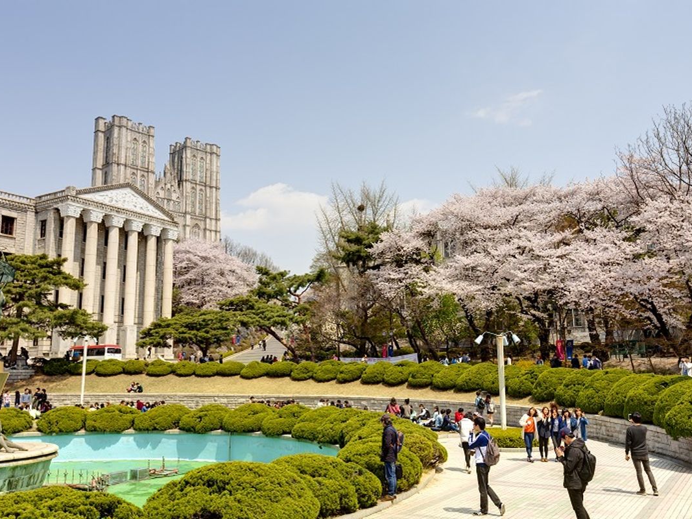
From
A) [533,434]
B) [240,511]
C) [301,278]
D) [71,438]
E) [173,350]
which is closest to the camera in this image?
[240,511]

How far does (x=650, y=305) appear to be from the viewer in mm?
29638

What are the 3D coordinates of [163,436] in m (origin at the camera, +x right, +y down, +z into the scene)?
(-8.47, 8.22, 26.30)

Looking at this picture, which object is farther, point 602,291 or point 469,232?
point 469,232

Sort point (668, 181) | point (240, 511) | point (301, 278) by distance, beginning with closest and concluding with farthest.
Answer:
1. point (240, 511)
2. point (668, 181)
3. point (301, 278)

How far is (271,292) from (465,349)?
17.8 meters

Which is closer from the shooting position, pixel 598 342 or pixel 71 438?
pixel 71 438

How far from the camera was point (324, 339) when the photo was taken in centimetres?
5327

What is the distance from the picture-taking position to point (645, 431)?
11205 mm

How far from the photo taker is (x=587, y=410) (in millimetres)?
21243

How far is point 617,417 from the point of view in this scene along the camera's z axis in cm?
1936

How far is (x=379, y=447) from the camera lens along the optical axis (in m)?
12.5

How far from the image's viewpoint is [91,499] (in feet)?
24.6

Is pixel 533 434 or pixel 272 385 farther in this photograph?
pixel 272 385

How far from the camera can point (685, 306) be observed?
32841mm

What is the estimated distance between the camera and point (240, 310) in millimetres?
48938

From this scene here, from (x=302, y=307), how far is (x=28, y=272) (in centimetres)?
2044

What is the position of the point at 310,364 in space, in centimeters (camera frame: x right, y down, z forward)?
(-229, 691, 3680)

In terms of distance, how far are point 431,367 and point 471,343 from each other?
17445mm

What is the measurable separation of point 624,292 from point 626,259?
125 inches

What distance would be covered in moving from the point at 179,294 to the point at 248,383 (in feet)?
142

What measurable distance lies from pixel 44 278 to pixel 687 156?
142 ft

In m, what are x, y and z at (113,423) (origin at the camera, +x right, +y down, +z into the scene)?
(-10.79, 7.62, 26.38)
